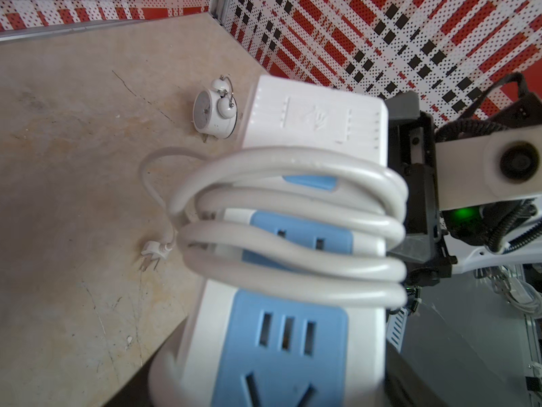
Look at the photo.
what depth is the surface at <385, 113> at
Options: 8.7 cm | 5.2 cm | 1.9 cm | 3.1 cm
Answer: 8.7 cm
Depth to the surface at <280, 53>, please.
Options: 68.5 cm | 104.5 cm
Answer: 68.5 cm
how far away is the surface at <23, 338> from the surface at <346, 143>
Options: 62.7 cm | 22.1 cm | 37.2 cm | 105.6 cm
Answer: 37.2 cm
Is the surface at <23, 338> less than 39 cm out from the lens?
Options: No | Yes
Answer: Yes
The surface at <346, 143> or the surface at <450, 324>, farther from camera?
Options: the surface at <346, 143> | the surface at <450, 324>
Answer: the surface at <450, 324>
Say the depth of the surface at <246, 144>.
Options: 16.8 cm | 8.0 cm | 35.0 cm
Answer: 8.0 cm
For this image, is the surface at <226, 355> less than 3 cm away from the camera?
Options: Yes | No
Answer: No
